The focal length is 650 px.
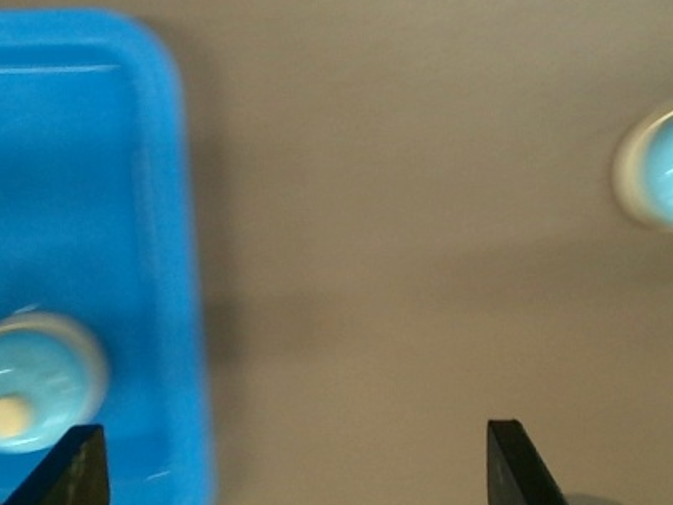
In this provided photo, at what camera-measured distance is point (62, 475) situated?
12.9 centimetres

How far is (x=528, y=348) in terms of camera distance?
0.357 m

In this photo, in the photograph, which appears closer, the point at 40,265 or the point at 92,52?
the point at 92,52

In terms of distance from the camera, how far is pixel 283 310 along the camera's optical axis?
1.108 ft

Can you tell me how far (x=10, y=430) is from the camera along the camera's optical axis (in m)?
0.294

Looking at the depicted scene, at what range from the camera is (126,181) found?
0.307m

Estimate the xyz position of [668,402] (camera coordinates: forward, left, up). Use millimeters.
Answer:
(374, -190, -85)

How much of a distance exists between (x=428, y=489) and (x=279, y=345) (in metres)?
0.123

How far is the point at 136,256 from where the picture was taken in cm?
31.9

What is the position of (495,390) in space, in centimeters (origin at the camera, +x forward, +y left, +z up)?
(36.2, -8.7, -7.5)

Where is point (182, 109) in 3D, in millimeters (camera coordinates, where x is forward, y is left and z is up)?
(304, 73, 68)

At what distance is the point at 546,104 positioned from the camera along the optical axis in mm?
319

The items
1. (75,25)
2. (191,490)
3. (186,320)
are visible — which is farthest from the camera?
(191,490)

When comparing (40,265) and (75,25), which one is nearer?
(75,25)

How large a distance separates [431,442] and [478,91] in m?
0.193

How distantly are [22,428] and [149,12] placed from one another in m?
0.197

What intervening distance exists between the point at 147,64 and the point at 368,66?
0.338 feet

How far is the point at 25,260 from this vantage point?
1.032 ft

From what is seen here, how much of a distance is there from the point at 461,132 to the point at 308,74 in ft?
0.268

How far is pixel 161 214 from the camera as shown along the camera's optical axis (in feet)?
0.941

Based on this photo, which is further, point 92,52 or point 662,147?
point 662,147

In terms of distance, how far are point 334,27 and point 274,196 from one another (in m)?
0.087

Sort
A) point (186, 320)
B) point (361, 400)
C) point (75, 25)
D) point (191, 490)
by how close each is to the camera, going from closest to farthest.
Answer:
point (75, 25), point (186, 320), point (191, 490), point (361, 400)
